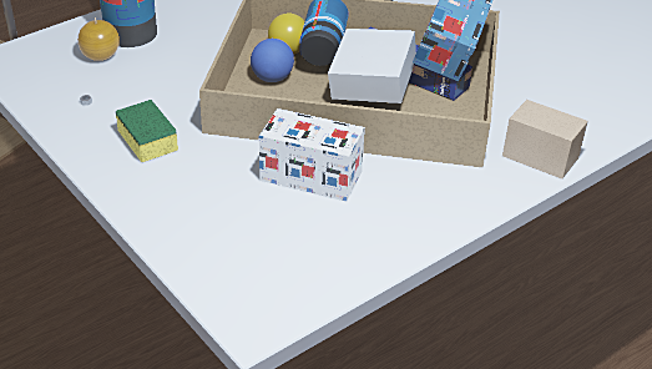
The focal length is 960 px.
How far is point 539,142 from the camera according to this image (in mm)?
1310

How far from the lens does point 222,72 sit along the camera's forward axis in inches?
56.56

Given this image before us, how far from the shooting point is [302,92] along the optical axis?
1.462 metres

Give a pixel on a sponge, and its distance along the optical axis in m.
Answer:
[146,130], 1.325 m

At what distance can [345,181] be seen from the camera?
1253mm

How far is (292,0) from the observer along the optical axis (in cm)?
155.8

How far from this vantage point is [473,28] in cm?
139.1

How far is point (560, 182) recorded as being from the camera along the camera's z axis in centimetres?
131.7

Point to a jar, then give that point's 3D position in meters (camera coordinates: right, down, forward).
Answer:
(323, 30), at (-0.004, -0.230, 1.444)

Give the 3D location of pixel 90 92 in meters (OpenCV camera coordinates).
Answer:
(-0.363, -0.142, 1.456)

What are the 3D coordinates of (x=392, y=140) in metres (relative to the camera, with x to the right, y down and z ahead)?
(0.090, -0.061, 1.333)

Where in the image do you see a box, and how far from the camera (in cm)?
[454, 29], 138.2 cm

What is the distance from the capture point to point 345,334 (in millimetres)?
2040
